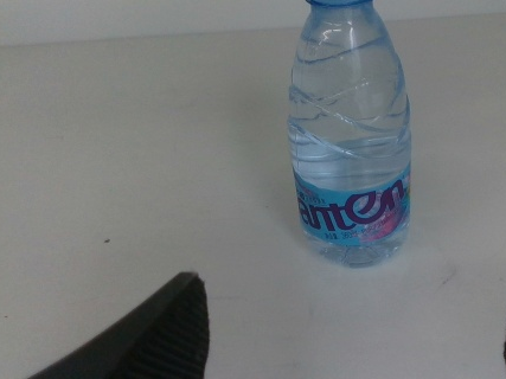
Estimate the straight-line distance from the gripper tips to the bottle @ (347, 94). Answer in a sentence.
From the fingertips, the distance to the bottle @ (347, 94) comes to 147 millimetres.
